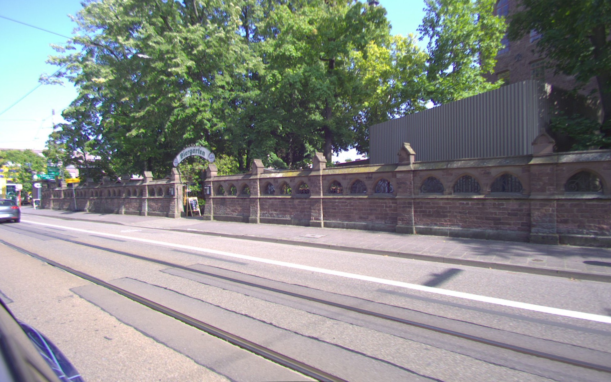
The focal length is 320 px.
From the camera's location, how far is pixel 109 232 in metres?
13.5

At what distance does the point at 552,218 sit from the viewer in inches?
306

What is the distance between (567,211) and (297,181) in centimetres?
849

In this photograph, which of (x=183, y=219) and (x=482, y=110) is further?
(x=183, y=219)

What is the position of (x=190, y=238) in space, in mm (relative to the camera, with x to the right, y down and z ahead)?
(-3777, 1629, 10853)

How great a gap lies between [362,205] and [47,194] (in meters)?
38.6

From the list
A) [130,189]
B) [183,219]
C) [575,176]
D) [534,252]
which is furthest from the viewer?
[130,189]

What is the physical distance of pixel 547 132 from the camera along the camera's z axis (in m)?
9.72

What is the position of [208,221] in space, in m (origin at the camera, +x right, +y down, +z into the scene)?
(-4.62, 1.55, 15.92)

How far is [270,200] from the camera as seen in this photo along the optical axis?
45.6 ft

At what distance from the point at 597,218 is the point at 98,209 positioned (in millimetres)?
29826

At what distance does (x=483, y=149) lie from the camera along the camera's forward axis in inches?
417

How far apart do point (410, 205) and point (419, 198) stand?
34 cm

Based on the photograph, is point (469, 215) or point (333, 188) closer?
point (469, 215)

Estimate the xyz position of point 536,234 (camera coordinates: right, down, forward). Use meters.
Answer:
(5.91, 1.08, 7.96)

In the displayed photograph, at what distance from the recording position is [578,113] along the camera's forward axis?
29.1 feet

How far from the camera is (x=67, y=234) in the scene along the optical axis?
12576 millimetres

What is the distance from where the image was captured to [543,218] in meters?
7.91

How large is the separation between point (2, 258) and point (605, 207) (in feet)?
46.7

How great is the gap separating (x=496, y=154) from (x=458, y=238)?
2437 mm

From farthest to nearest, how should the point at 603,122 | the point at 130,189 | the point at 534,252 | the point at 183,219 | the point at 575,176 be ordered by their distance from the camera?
the point at 130,189, the point at 183,219, the point at 603,122, the point at 575,176, the point at 534,252

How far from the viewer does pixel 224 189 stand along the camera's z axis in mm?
15913

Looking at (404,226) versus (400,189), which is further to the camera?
(400,189)
